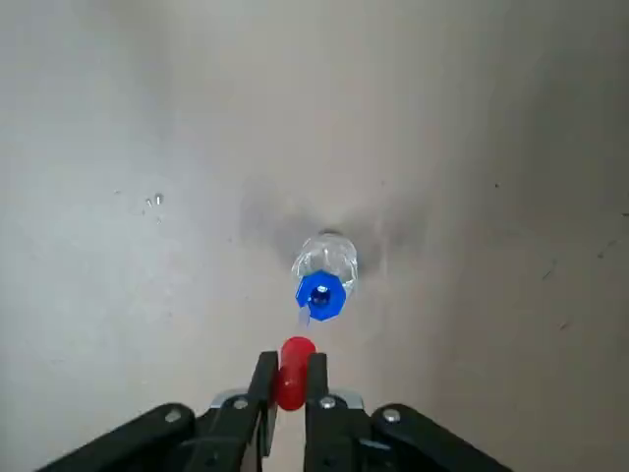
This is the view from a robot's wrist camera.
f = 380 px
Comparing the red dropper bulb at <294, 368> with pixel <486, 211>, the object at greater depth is pixel <486, 211>.
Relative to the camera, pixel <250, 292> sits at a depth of fifteen inches.
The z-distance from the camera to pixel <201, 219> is fifteen inches.
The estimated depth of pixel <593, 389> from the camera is fifteen inches.
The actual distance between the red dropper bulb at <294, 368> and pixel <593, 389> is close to fifteen inches.
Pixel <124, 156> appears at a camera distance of fifteen inches.
